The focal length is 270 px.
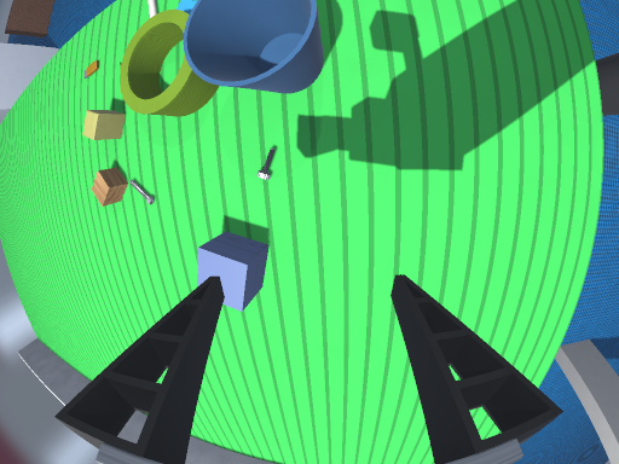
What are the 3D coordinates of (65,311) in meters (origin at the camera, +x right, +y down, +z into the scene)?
(-0.603, 0.196, 0.453)

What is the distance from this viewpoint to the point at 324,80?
0.659ft

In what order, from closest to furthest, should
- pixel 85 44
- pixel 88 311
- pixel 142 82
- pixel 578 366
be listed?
pixel 142 82
pixel 85 44
pixel 88 311
pixel 578 366

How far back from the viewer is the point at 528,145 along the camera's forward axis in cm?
17.2

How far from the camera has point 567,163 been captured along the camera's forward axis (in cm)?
16.4

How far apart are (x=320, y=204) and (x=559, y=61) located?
0.279 meters

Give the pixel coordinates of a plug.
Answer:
(91, 69)

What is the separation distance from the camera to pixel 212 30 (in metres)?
0.143

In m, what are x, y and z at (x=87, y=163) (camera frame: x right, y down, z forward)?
(-0.326, -0.100, 0.293)

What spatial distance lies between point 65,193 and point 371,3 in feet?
1.692

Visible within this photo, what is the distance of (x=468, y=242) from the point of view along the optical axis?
21.1cm

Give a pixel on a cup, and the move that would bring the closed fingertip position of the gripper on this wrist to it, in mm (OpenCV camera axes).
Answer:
(255, 44), offset (-45, -182, 80)

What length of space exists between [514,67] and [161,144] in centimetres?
35.7

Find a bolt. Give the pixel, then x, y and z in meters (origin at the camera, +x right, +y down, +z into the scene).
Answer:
(266, 167), at (-0.037, -0.056, 0.227)

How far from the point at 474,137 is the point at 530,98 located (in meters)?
0.073

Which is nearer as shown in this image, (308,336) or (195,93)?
(195,93)

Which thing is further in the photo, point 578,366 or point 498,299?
point 578,366

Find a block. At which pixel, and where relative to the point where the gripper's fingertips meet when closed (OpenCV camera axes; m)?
(233, 267), offset (-0.062, 0.007, 0.108)

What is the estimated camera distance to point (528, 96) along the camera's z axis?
0.521 ft

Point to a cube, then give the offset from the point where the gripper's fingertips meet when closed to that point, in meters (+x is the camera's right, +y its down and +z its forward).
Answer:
(109,186), offset (-0.233, -0.076, 0.145)

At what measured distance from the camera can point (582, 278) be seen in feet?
0.606

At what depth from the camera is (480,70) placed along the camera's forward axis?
0.166m
